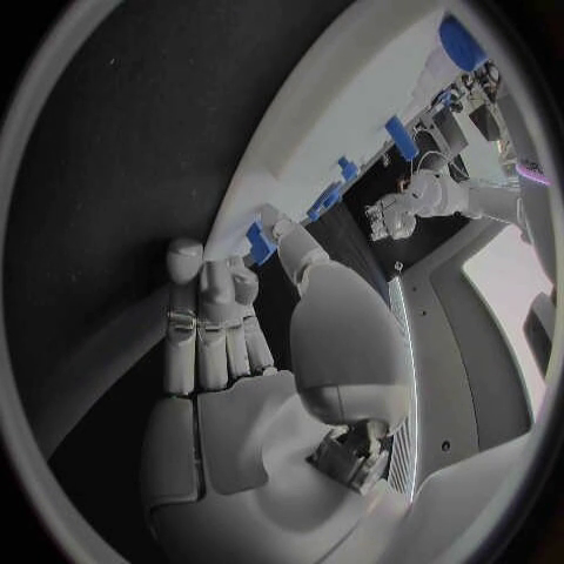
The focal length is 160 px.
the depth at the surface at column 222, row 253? Roughly 12.9 cm.
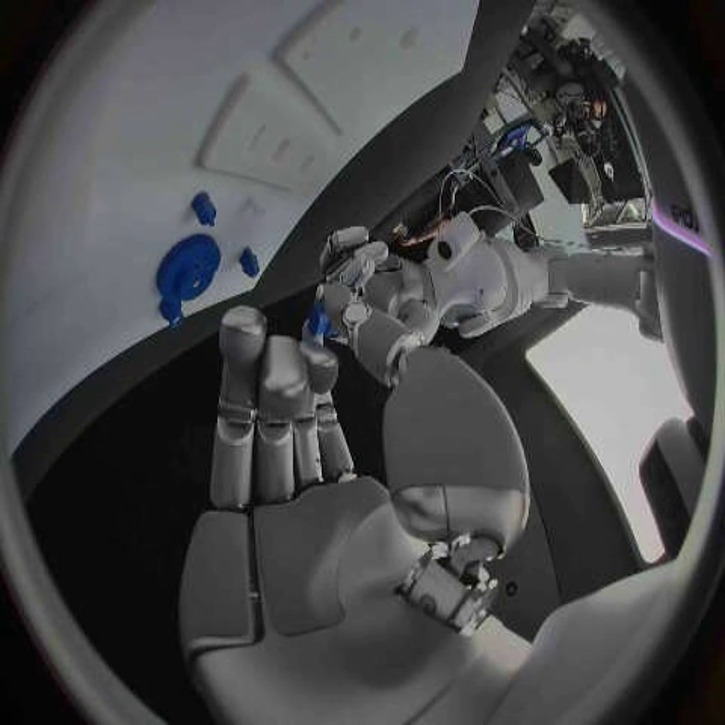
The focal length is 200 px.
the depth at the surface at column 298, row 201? Roughly 20.4 cm.
